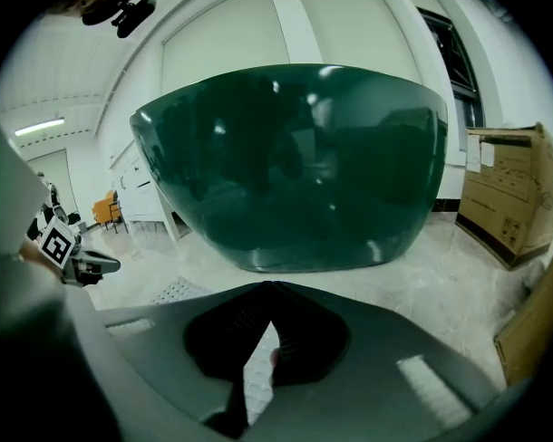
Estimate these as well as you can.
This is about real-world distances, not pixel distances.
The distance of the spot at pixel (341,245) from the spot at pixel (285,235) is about 15.4cm.
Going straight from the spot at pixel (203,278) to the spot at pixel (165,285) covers 17.7cm.
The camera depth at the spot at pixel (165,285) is 43.9cm.
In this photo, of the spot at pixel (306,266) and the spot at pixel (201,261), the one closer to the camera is the spot at pixel (306,266).
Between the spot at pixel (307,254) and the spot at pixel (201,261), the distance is 49.6cm.
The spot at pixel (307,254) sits 37.7cm from the camera.
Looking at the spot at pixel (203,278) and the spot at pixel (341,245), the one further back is the spot at pixel (203,278).
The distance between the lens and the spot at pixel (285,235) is 33.6cm.
